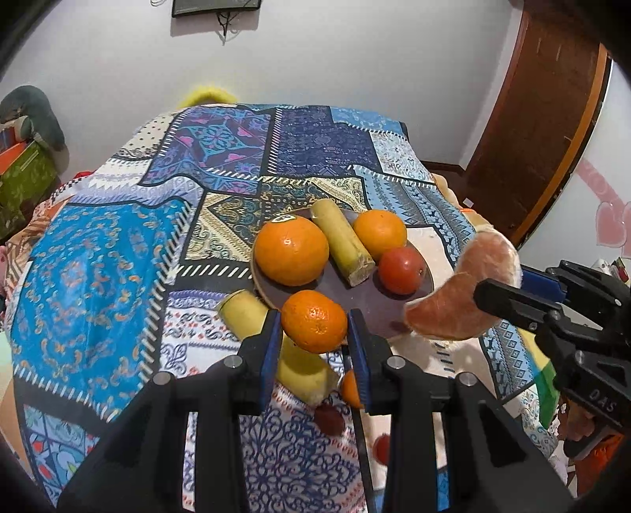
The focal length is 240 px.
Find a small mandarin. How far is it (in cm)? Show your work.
Position in the image: (314, 320)
Edges: (283, 304), (343, 340)
Size in pixels = √((343 - 283)² + (340 - 304)²) = 70 px
Physical size ≈ 3.3 cm
Distance = focal length × physical size / size in pixels = 240 × 3.3 / 70 = 11.3 cm
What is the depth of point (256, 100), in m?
1.04
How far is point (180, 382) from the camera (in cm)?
6.3
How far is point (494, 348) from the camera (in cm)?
21.6
